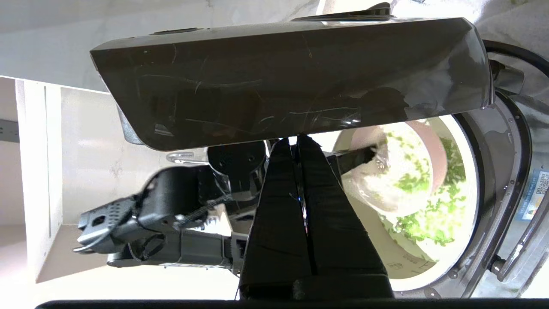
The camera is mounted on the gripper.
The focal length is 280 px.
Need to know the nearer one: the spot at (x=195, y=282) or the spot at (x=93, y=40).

the spot at (x=93, y=40)

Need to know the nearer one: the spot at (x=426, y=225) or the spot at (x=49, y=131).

the spot at (x=426, y=225)

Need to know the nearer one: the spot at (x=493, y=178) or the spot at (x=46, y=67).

the spot at (x=493, y=178)

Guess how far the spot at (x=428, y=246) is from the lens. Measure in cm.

36.0cm

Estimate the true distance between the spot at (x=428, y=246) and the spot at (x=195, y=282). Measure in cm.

122.2cm

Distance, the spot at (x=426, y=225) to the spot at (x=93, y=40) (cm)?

73.9cm

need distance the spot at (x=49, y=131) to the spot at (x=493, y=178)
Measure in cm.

134.6cm

